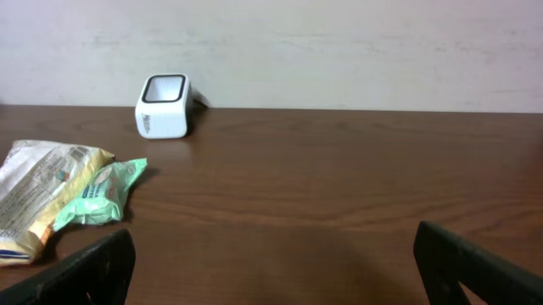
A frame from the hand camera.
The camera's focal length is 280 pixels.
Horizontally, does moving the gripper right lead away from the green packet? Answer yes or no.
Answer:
yes
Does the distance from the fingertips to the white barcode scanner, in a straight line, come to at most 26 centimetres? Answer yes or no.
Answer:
no
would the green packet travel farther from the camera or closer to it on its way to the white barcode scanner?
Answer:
farther
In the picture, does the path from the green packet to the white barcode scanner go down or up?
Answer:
up
